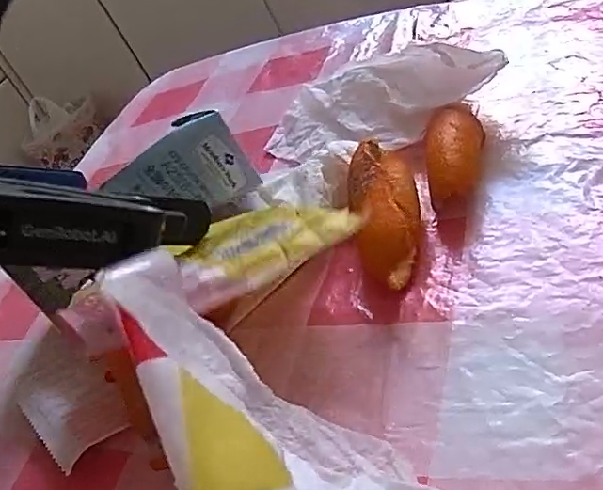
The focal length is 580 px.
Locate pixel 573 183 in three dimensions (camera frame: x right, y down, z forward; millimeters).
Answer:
(110, -30, 218)

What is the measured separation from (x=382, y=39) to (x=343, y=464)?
13.26 inches

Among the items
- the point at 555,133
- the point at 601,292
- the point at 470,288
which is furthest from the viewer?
the point at 555,133

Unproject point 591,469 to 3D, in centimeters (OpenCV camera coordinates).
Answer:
(7.7, 5.4, 13.0)

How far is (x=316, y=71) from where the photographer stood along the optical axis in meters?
0.401

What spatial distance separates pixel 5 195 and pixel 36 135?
1.352 metres

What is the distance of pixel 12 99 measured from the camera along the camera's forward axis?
1.427 metres

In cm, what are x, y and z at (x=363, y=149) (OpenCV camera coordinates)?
(2.6, -4.2, 24.6)

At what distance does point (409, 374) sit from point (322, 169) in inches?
4.13

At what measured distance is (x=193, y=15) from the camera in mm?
1247

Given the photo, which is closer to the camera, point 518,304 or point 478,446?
point 478,446

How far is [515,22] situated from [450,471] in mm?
316

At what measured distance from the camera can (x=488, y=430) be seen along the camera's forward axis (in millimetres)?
151

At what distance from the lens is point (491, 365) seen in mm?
168

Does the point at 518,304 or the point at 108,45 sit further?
the point at 108,45

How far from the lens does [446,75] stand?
0.265 meters

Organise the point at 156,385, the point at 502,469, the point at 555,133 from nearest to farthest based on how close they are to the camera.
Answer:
the point at 156,385 → the point at 502,469 → the point at 555,133

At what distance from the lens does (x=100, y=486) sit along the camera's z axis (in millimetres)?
186

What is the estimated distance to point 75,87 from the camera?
1.430 metres

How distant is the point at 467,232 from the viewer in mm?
218

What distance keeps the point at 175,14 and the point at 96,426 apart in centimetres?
122.8

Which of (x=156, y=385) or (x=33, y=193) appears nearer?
(x=156, y=385)

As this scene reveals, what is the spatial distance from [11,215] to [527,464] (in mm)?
151
